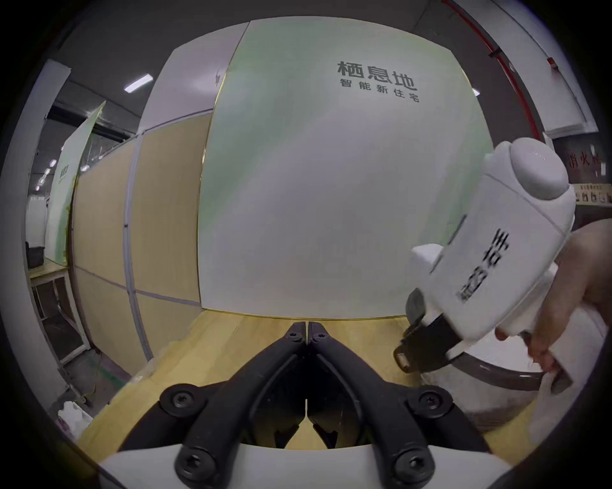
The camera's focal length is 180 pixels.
Q1. Give me the depth of pixel 208,280. (Unit: inches)
A1. 19.0 inches from the camera.

Q2. I want to know how far pixel 330,212 is from pixel 169,145. (Unit: inches)
A2. It comes to 24.0 inches.

Q3. Camera-to-pixel 184,289 range in inches?
A3. I'd say 19.2 inches.

Q4. How far are pixel 251,320 and pixel 208,280 from each other in inches?
A4. I'd say 6.8 inches.

Q5. Work out how far pixel 328,287 is from pixel 184,289. (Unit: inches)
A5. Around 17.9 inches, point to point.

Q6. How much distance separates the camera from pixel 330,212 in inches?
A6. Estimated at 18.3 inches.

